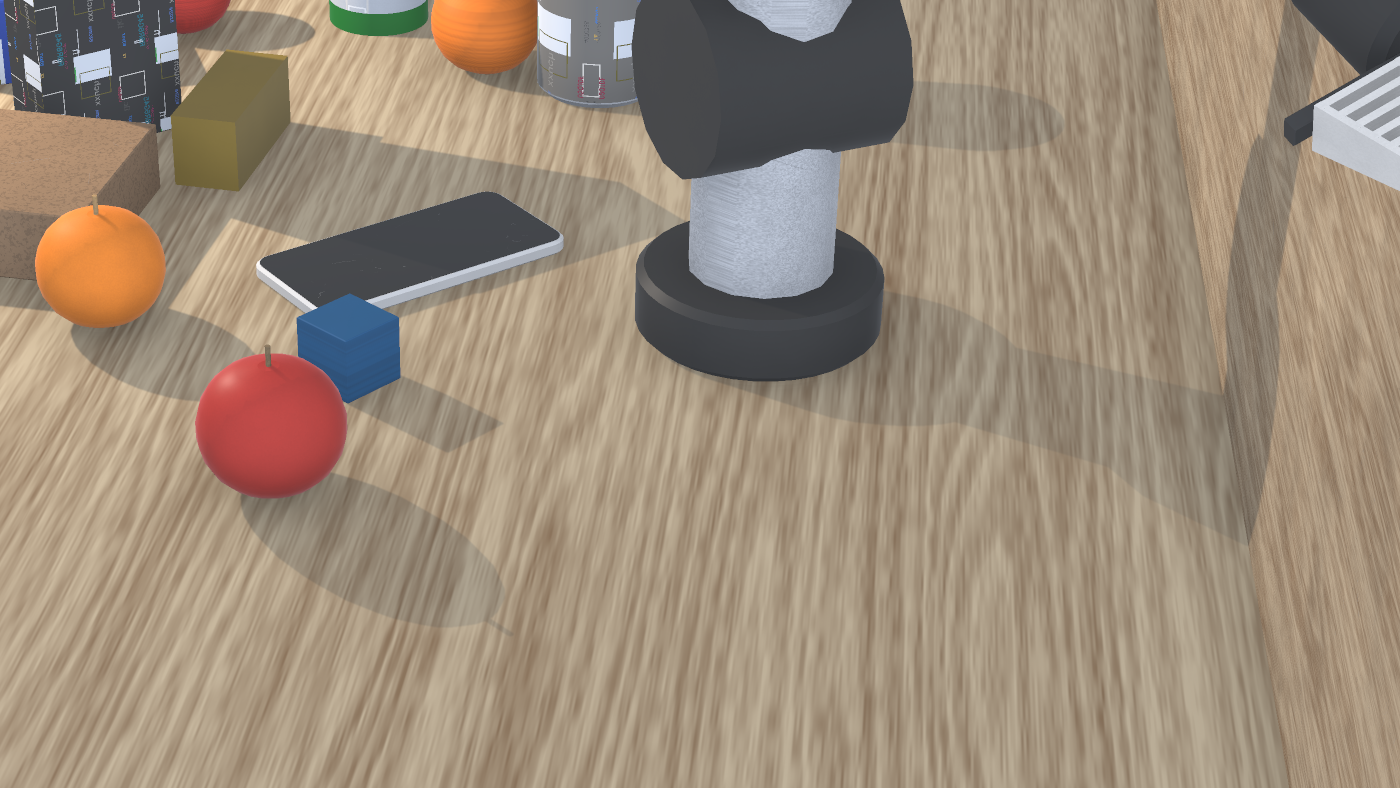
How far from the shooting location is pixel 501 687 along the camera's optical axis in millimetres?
1122

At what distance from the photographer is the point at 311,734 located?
1.090 m

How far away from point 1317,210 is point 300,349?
1.646 ft

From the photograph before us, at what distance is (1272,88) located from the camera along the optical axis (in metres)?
1.262

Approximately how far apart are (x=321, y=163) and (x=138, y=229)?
21.2 centimetres

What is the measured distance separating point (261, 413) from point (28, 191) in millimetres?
289

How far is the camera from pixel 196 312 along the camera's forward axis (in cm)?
139.2

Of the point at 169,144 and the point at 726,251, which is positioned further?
the point at 169,144

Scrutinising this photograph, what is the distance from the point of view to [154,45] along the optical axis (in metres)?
1.551

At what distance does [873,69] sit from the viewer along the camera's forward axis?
1301 mm

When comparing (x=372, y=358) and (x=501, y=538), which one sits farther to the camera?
(x=372, y=358)

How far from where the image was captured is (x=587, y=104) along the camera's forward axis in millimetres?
1626

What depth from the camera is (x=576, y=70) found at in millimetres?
1616

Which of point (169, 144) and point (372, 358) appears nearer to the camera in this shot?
point (372, 358)

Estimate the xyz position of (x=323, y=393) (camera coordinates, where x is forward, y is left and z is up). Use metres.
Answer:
(1.220, 0.170, 0.000)

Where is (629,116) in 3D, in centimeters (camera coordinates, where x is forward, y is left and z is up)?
(162.2, 4.2, 16.7)

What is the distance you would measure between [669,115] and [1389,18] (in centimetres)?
52.0
